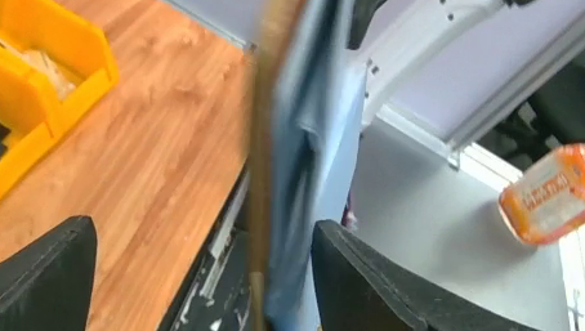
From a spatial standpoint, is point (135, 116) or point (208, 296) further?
point (135, 116)

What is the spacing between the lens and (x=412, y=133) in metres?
0.960

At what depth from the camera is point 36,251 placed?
4.14 inches

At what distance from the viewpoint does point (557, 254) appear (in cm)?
95.1

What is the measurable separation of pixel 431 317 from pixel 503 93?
0.879m

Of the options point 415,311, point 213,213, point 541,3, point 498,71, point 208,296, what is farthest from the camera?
point 498,71

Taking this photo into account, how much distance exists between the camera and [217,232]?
0.636 meters

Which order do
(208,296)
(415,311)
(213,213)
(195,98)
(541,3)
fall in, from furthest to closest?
1. (541,3)
2. (195,98)
3. (213,213)
4. (208,296)
5. (415,311)

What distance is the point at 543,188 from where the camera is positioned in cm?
86.8

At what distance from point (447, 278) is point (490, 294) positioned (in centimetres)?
7.0

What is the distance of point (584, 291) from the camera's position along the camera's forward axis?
0.924m

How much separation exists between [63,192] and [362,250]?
51.4 cm

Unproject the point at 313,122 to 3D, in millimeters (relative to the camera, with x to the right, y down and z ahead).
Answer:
(5, -10, 137)

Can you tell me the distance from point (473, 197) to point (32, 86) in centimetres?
69.0

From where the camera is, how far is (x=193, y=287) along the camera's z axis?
0.580m

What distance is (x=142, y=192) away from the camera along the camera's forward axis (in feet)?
2.020

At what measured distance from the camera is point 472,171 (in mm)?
975

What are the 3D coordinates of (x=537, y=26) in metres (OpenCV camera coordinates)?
(0.337, -0.195, 0.835)

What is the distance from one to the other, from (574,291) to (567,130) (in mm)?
1542

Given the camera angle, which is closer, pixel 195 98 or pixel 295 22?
pixel 295 22

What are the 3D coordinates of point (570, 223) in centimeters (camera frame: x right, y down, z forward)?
(38.9, 8.2, 86.4)

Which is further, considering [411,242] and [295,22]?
[411,242]
